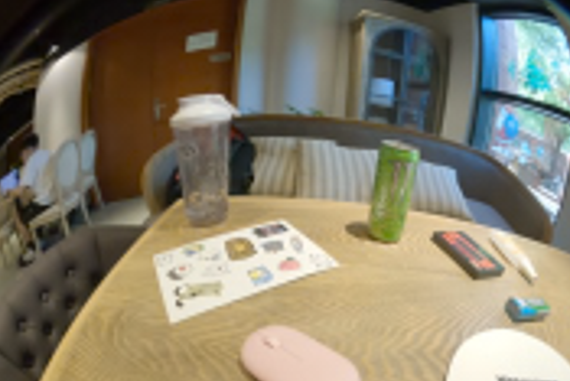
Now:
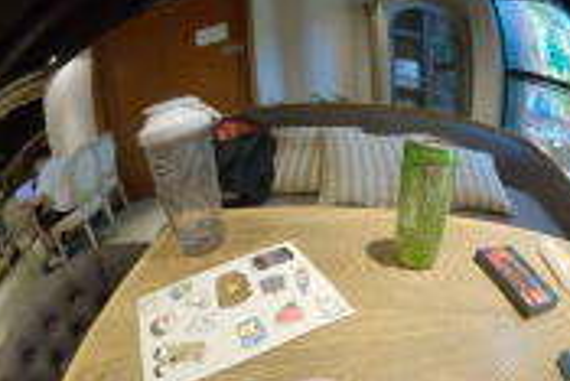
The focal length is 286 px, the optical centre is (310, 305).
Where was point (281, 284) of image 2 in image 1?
[280, 246]
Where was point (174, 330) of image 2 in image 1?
[191, 275]
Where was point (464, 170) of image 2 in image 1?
[427, 181]
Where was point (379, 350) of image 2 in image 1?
[361, 288]
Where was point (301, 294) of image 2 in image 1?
[297, 253]
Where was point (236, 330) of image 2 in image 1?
[246, 274]
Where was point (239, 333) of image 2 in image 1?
[250, 276]
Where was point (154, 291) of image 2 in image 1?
[168, 250]
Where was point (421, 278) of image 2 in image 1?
[389, 249]
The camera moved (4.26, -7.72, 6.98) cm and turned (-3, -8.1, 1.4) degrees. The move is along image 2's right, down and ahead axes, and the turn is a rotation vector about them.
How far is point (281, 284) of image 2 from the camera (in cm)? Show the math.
Match in image 1: (280, 246)
Lens distortion: small
With the camera's turn undone = (280, 246) rotated by (3, 8.1, -1.4) degrees = (319, 231)
Shift in y = 231 - 284 = -53 px
Pixels from centre = 231 - 305 = -74 px
Depth = (focal length × move down - pixels from centre × move ahead) / shift = (286 × (-7.72) - (-74) × 6.98) / (-53) = (-2207.92 - (-516.52)) / (-53) = -1691.4 / (-53) = 31.9 cm
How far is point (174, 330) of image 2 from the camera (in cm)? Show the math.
Match in image 1: (191, 275)
Lens distortion: too large to triangulate
Estimated depth ≈ 27.3 cm
